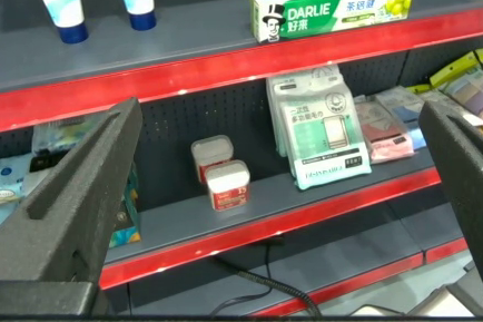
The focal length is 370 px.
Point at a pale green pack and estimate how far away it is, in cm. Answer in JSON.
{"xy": [328, 158], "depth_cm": 81.6}
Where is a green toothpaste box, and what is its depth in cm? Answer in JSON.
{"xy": [304, 11], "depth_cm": 45.6}
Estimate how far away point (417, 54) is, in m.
0.998
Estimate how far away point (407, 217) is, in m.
1.215
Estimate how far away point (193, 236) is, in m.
0.769
